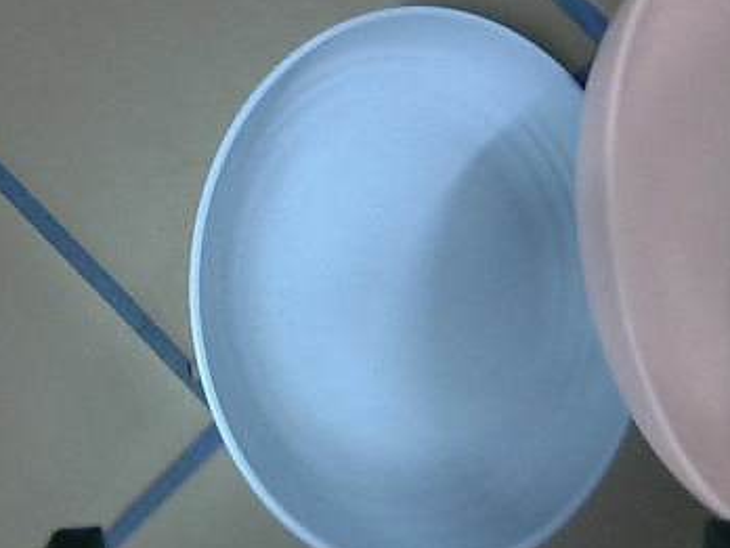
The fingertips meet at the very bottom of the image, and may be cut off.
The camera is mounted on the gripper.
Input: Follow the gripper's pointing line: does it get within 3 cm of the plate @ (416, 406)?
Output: no
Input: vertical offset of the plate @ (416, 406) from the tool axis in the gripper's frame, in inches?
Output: 2.1 in down
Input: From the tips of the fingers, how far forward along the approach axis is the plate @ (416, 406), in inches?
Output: around 9.0 in
